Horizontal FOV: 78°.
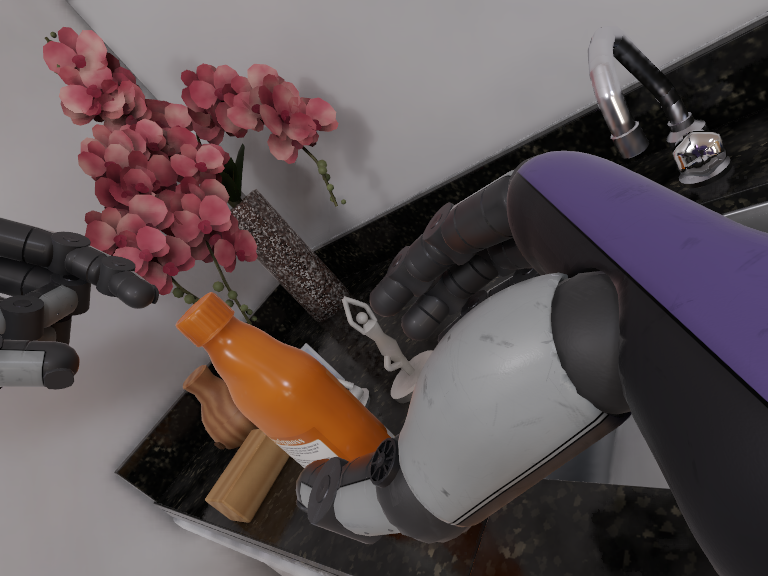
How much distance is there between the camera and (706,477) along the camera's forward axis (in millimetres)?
85

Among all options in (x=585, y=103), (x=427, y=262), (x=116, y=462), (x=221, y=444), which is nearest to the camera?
(x=427, y=262)

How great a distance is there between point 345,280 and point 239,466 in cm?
54.0

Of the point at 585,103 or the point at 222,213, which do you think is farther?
the point at 222,213

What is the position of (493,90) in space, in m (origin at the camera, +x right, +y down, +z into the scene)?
(0.153, -0.277, 0.664)

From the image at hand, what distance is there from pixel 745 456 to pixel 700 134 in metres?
0.45

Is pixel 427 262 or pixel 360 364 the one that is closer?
pixel 427 262

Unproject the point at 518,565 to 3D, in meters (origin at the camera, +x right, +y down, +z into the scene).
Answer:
(0.090, 0.187, 0.319)

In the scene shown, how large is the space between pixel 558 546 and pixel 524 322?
0.26m

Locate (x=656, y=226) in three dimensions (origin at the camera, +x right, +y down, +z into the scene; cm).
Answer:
(6.9, -1.5, 11.9)

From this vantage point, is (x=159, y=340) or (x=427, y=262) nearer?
(x=427, y=262)

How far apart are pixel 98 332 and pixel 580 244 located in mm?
888

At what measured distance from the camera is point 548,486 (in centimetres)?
34.9

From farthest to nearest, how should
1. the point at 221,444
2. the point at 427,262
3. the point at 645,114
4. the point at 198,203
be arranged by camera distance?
the point at 221,444
the point at 198,203
the point at 645,114
the point at 427,262

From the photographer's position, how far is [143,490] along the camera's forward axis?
2.624 feet

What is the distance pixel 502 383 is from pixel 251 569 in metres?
0.97

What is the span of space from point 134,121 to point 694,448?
2.775 ft

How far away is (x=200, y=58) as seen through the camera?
86.4cm

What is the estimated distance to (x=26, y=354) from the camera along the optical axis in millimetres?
278

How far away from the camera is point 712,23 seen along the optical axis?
509 millimetres

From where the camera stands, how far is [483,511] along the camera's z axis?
0.485 ft

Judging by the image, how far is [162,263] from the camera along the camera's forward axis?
657mm

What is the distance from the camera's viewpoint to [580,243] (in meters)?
0.14
